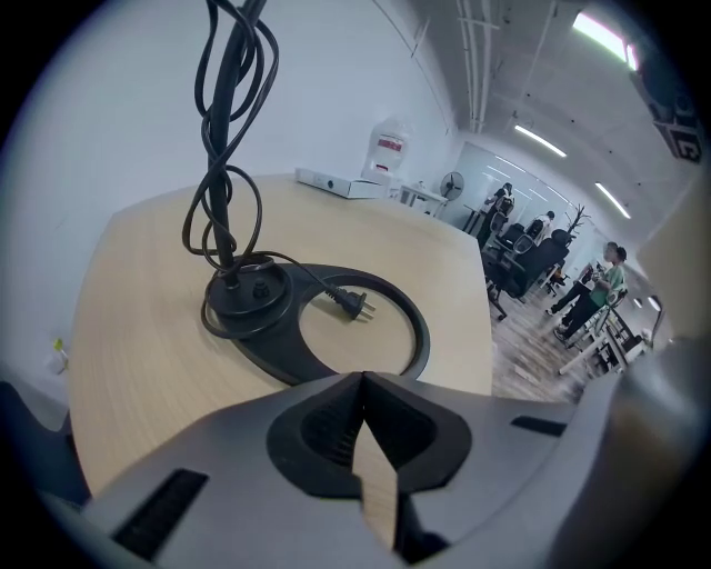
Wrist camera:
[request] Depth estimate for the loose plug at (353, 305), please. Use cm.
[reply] 16.5
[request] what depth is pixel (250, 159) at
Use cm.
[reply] 59.8
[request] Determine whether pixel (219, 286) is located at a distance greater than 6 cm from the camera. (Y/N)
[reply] Y.
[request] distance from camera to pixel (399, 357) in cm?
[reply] 14.7
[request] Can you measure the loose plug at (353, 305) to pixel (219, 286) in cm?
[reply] 13.1
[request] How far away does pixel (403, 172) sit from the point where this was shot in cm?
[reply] 187.8
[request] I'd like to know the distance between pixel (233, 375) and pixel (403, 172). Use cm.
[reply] 244.4
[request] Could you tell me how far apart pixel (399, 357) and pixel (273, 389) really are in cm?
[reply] 11.0
